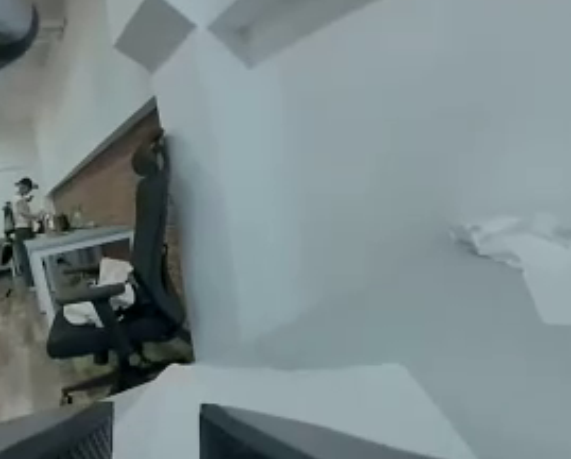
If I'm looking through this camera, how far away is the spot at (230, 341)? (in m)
1.21 m

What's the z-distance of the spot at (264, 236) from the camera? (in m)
1.19 m

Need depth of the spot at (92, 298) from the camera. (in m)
0.87 m

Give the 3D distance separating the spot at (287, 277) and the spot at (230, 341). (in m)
0.33 m

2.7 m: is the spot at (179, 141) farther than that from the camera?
no

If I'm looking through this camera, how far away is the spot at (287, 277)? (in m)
1.24 m

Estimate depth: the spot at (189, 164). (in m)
1.21 m

